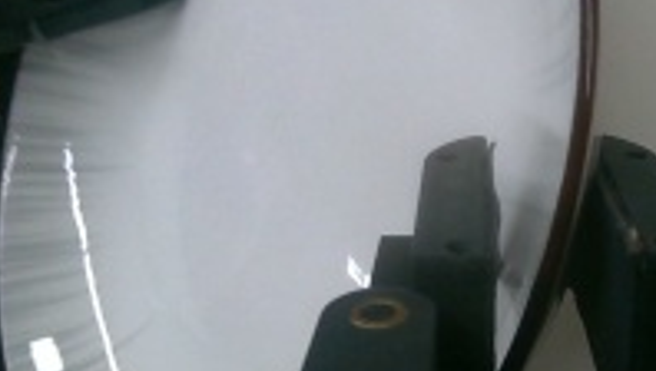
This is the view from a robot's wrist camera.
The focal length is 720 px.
How far from the camera would you say the spot at x=240, y=134 is?
193 mm.
Which has the larger depth value, the spot at x=61, y=316 or the spot at x=349, y=41?
The spot at x=61, y=316.
How far does the camera sit from the spot at x=303, y=286?
178 mm.
Please estimate how far the spot at x=349, y=41 lies from the spot at x=299, y=296.
62 mm.
Determine the distance from the spot at x=339, y=216 to the spot at x=283, y=163.
23 mm.
